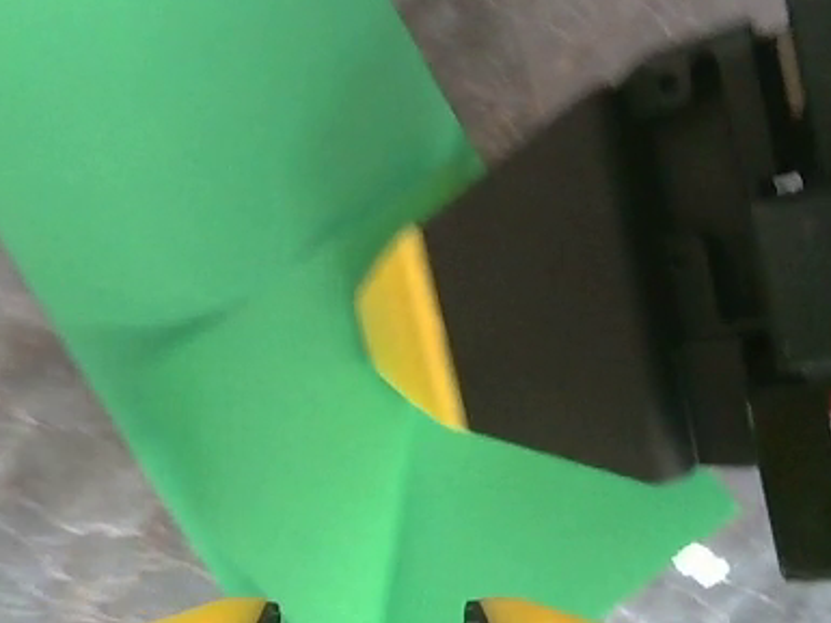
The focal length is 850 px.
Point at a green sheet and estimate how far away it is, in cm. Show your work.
Location: (128, 9)
Edge pixels: (80, 363), (458, 129)
Size in pixels = sqrt((458 - 80)**2 + (363 - 129)**2) = 445 px
True size ~ 9.3 cm
Distance = focal length * true size / size in pixels = 850 * 9.3 / 445 = 17.8 cm
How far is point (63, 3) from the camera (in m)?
0.163
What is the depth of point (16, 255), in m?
0.159
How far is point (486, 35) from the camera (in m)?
0.190
